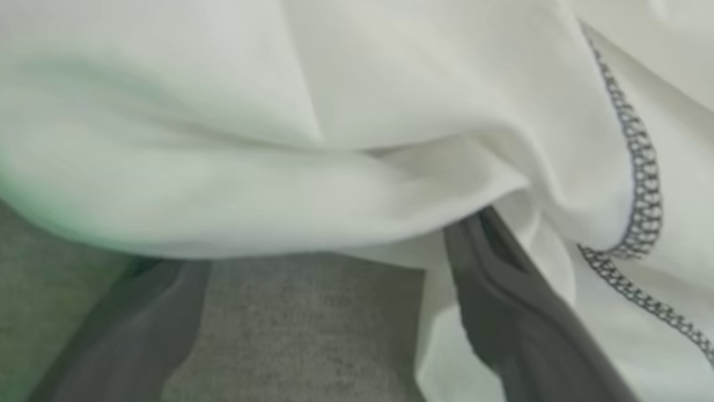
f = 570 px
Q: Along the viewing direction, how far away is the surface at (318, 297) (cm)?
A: 10.7 centimeters
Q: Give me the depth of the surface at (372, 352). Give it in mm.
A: 113 millimeters
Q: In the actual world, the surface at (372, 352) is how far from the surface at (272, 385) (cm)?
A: 2.2 centimeters
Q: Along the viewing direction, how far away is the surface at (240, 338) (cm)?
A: 9.8 centimeters
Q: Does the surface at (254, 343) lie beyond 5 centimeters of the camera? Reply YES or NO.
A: YES
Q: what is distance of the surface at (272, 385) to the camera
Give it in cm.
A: 10.1 centimeters
